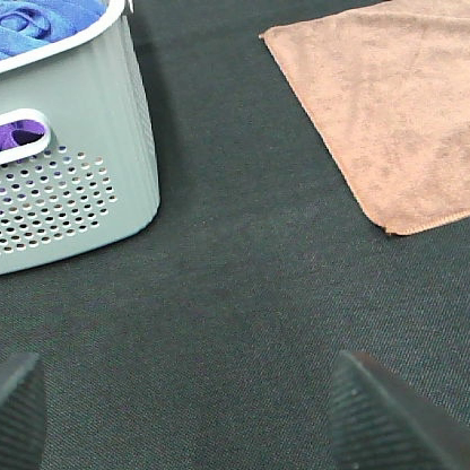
Looking at the image, is the grey basket located at 77,192 situated on the gripper's left or right?
=> Left
How far ahead along the tool axis is the grey basket located at 77,192 from the TCP? No need to be exact. Write numbers in words.
=> Twenty-nine centimetres
